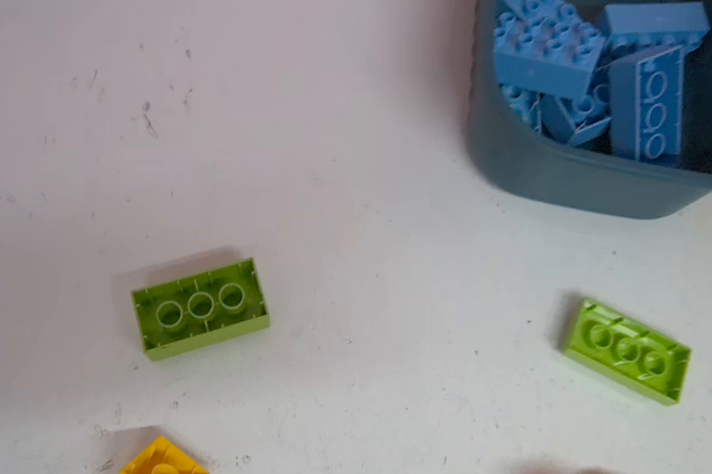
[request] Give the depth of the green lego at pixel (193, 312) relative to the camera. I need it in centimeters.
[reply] Roughly 28.9 cm
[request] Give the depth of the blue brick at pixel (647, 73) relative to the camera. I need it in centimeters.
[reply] Roughly 30.9 cm
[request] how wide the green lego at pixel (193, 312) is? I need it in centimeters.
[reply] Roughly 3.7 cm
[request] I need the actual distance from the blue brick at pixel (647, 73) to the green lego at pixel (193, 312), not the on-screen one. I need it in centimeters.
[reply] Roughly 27.7 cm
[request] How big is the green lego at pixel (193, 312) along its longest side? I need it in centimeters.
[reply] Roughly 6.4 cm
